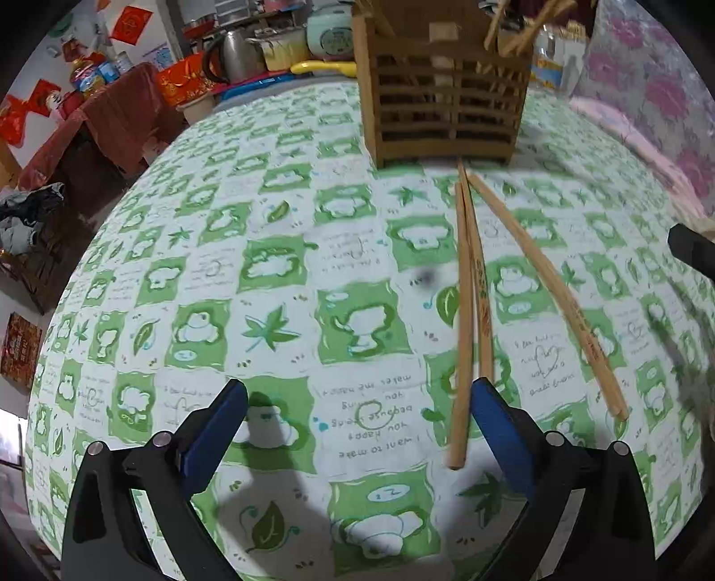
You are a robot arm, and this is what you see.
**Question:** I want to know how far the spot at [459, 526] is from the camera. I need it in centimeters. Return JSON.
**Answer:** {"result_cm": 7.9}

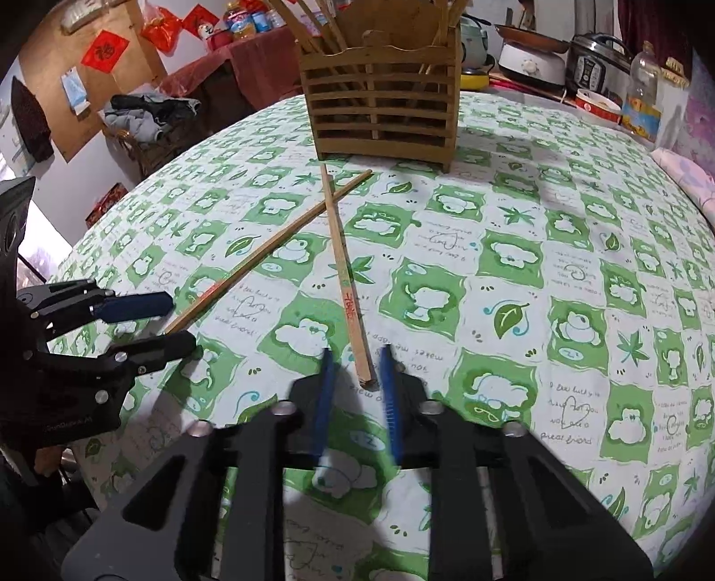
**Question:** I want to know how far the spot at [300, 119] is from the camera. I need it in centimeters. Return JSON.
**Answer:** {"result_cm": 38.2}

